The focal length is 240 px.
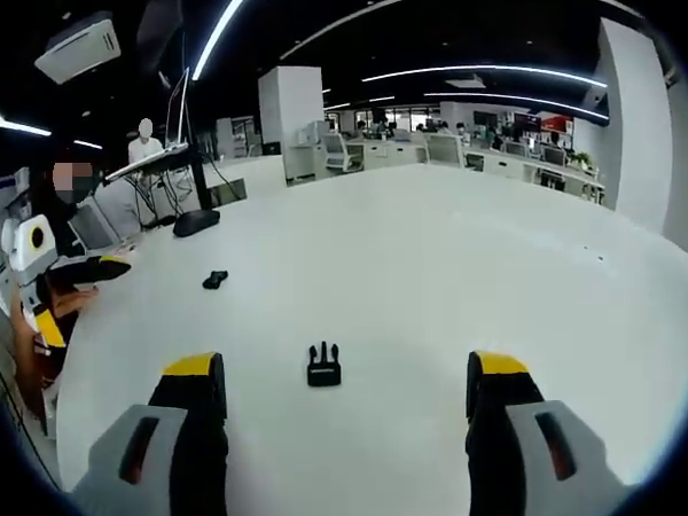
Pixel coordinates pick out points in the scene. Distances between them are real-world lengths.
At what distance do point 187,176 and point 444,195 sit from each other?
188.8 cm

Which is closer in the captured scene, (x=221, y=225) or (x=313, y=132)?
(x=221, y=225)

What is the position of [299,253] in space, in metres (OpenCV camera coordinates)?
(-0.054, -0.005, 0.295)

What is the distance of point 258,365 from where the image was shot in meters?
0.151

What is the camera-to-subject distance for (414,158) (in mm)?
2372

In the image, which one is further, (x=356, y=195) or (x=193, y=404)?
(x=356, y=195)

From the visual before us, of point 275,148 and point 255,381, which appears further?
point 275,148

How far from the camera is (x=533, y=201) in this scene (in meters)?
0.472

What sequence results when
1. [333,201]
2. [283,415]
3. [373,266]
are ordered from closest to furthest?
[283,415] < [373,266] < [333,201]

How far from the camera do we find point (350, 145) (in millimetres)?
3162

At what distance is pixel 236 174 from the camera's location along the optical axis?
1.807 metres

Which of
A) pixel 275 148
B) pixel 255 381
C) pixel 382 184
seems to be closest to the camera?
pixel 255 381

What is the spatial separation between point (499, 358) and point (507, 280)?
167 millimetres

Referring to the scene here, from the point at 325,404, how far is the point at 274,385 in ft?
0.117

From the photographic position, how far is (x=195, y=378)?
0.077 m

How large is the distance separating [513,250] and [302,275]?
0.269m

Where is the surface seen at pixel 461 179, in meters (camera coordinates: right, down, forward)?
(0.378, -0.252, 0.684)

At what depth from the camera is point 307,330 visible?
0.181 meters

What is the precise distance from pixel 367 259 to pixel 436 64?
5.417 metres

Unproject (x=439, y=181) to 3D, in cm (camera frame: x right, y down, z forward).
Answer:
(28.2, -22.4, 64.8)

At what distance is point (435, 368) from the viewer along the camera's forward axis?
0.455 feet

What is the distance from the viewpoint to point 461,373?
132 mm

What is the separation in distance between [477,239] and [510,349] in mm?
195
